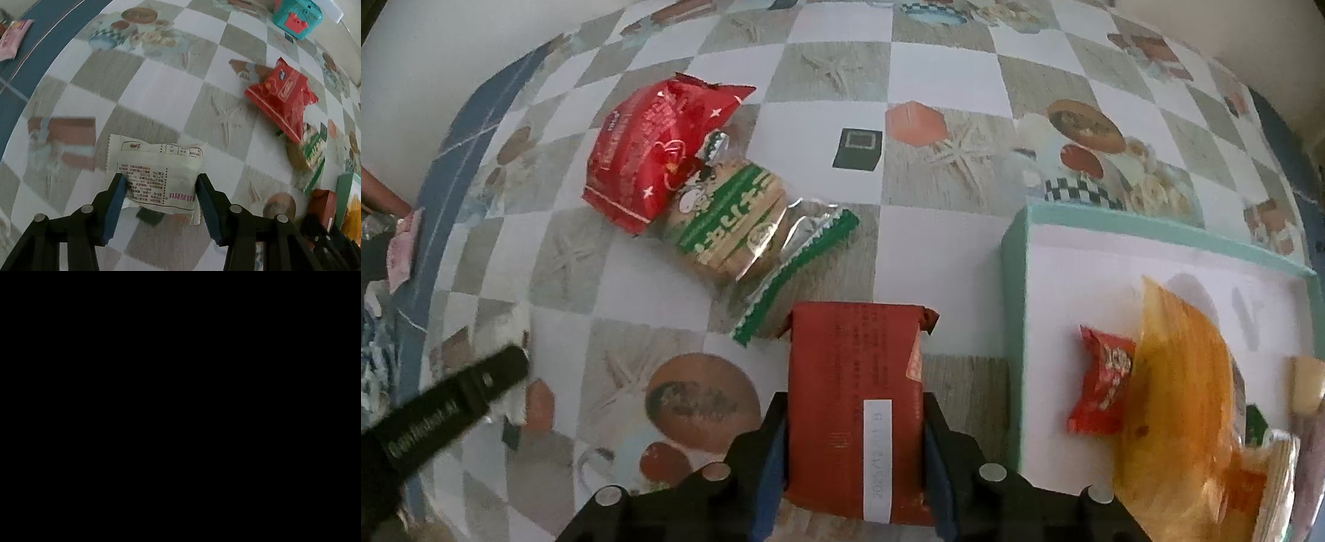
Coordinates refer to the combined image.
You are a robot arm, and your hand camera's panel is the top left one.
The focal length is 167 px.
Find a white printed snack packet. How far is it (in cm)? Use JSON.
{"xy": [157, 162], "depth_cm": 11.8}
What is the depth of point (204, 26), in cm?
18.0
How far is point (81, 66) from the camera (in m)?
0.163
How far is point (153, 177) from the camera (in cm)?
11.6
